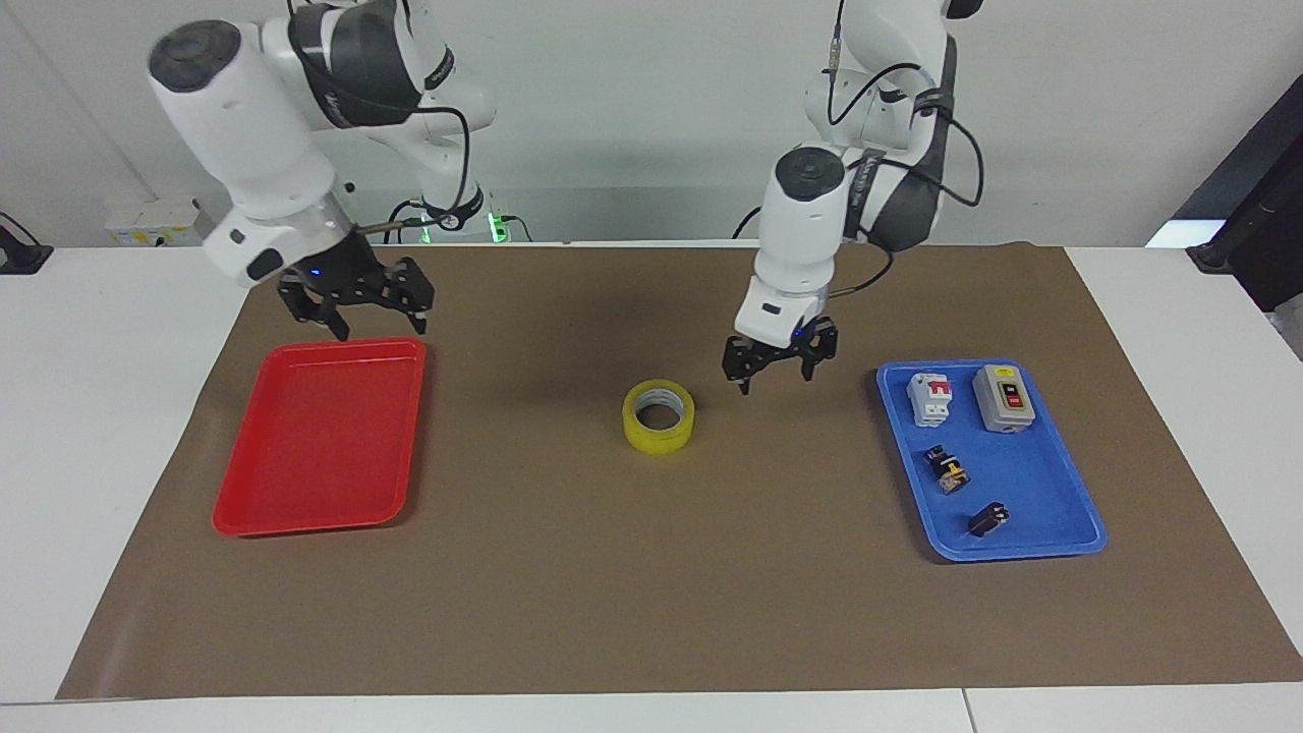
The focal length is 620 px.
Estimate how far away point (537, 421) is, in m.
1.004
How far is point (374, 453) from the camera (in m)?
0.963
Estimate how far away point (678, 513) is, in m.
0.919
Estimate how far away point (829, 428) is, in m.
1.012
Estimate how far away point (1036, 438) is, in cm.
99.4
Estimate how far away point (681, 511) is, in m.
0.920
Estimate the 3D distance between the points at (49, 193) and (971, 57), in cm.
260.1
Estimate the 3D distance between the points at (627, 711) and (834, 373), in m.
0.617
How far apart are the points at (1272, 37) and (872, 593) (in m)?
1.880
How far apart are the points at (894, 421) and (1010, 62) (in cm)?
121.2
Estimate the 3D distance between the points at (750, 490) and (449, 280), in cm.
68.1
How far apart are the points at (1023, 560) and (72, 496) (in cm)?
137.5
